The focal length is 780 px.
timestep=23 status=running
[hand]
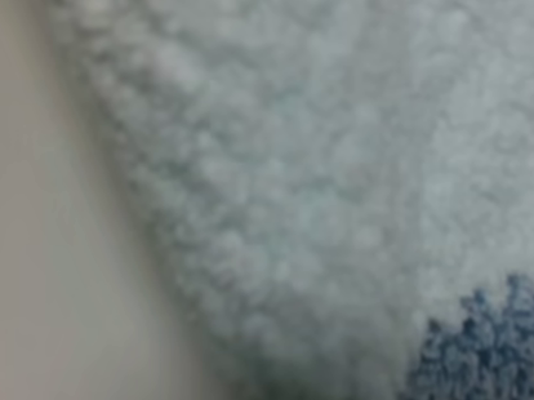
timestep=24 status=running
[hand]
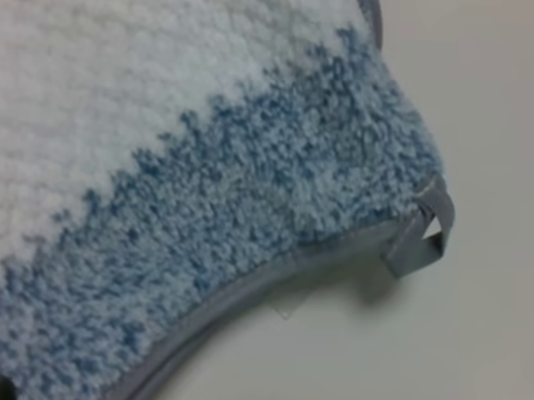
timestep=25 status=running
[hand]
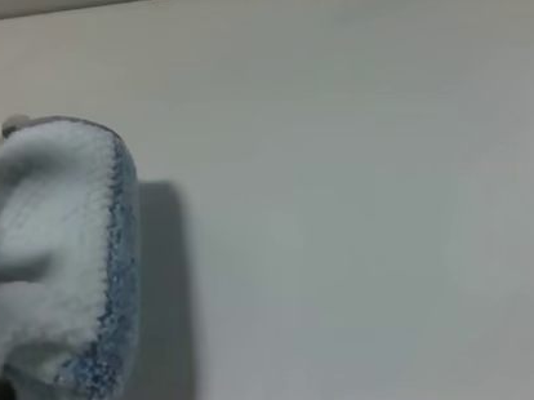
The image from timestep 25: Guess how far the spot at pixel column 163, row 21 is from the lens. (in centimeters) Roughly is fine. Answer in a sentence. The camera is 64 centimetres from the spot at pixel column 163, row 21.
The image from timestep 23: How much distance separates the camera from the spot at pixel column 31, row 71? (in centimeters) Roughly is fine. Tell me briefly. Maybe 15 centimetres.
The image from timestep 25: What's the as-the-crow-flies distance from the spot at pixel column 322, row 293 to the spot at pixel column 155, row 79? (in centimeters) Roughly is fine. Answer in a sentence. That's roughly 24 centimetres.
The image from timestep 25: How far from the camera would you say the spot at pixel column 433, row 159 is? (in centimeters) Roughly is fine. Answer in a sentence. The camera is 51 centimetres from the spot at pixel column 433, row 159.
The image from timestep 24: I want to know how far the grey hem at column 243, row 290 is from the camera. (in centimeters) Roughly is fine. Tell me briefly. Roughly 22 centimetres from the viewpoint.
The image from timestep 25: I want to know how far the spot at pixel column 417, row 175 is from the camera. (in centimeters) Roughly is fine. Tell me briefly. 50 centimetres.
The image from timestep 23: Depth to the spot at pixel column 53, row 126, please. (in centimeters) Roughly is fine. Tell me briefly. Estimated at 15 centimetres.
